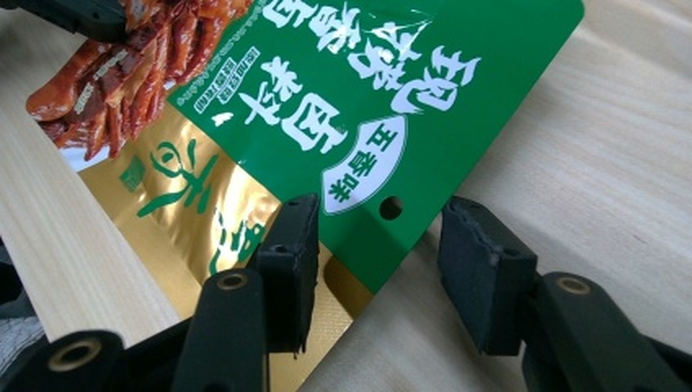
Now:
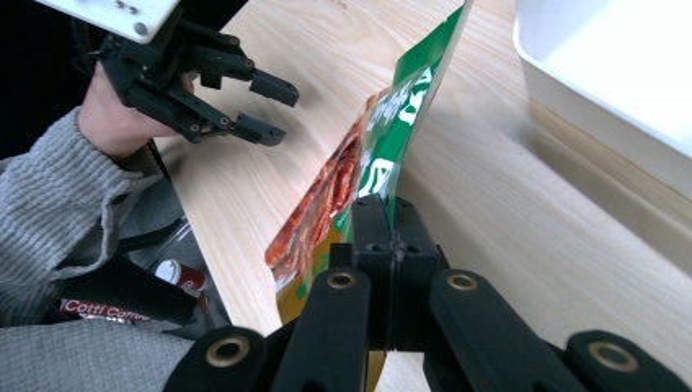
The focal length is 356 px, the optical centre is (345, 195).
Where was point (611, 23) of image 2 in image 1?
out of view
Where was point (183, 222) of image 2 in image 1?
hidden
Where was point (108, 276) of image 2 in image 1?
out of view
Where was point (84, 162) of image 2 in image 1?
out of view
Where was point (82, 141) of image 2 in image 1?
out of view
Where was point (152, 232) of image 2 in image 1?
hidden
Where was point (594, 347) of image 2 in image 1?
on the gripper
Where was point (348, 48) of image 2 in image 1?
out of view
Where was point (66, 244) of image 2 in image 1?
out of view
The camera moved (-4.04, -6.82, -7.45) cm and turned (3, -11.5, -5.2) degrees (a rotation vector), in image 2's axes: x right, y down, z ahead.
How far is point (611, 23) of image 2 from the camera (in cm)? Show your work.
In image 1: out of view, so can't triangulate
Depth ≈ 22.7 cm
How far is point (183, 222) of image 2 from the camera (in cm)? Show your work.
In image 1: hidden, so can't triangulate
Depth ≈ 131.8 cm
